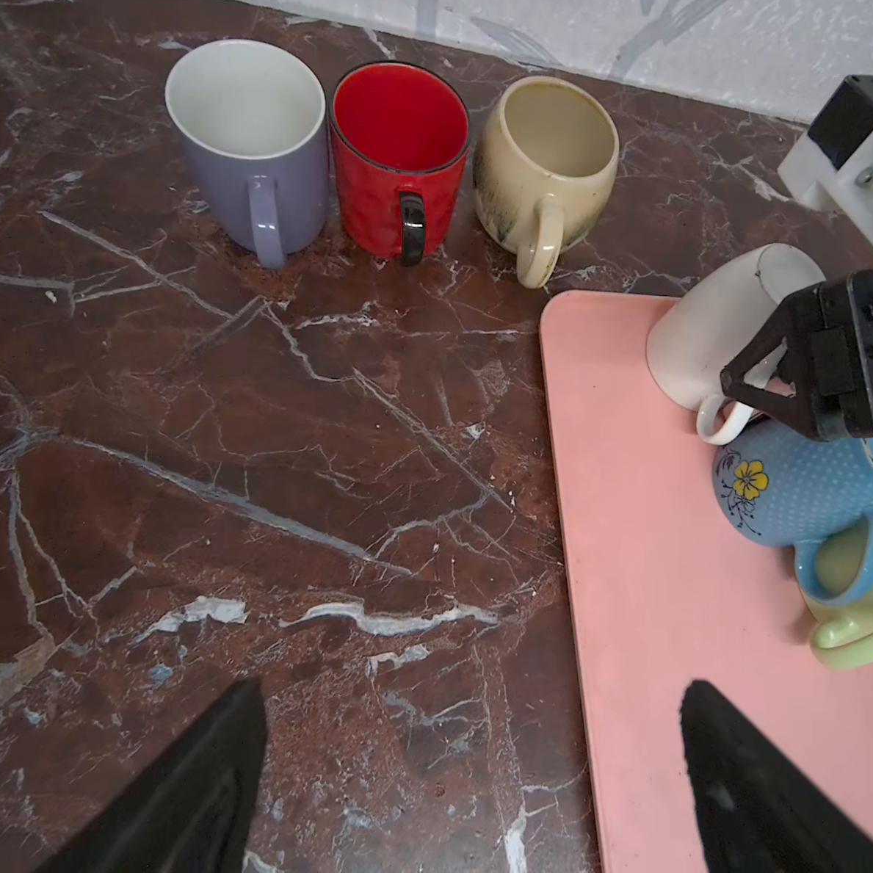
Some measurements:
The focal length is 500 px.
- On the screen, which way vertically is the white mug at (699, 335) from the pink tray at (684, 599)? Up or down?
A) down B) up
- B
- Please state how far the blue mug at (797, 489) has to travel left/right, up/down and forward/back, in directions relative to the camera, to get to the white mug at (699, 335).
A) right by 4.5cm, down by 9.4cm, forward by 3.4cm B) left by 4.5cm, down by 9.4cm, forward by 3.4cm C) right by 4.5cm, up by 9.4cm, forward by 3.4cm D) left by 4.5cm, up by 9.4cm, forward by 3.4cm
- D
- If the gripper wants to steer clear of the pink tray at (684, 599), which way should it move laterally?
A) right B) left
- B
